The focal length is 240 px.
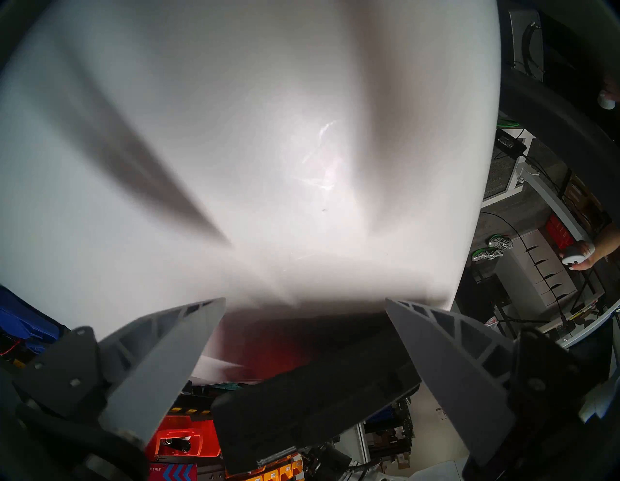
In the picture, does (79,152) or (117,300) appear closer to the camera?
(79,152)

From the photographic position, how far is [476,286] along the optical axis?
7.100 ft

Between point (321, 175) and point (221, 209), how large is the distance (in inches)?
2.11

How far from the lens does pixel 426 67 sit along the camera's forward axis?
0.078 metres

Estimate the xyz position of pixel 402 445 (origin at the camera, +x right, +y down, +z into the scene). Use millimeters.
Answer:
(1576, 3377, 3225)

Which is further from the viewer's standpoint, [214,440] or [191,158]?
[214,440]

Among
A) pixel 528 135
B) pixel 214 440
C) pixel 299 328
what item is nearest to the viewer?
pixel 299 328

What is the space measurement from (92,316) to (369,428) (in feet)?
15.943

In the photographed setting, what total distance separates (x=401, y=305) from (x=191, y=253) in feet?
0.402

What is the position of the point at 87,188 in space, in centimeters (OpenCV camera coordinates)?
(-10.5, -2.4, 9.7)

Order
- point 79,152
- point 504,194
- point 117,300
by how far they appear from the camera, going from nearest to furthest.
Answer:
1. point 79,152
2. point 117,300
3. point 504,194

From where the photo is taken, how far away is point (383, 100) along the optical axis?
3.43 inches

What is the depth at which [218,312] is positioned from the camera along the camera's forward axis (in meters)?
0.106

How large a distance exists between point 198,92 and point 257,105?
0.021 metres

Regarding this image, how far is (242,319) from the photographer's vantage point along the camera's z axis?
0.753 ft

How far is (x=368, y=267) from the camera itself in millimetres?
181

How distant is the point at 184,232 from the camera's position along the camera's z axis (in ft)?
0.422

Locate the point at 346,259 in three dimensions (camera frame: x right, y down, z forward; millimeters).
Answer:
(29, 15, 170)

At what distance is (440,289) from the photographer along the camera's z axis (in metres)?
0.239

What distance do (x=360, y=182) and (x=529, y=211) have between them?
2.424m

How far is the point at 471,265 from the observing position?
220.7cm

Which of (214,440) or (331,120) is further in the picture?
(214,440)

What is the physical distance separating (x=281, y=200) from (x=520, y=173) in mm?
1829
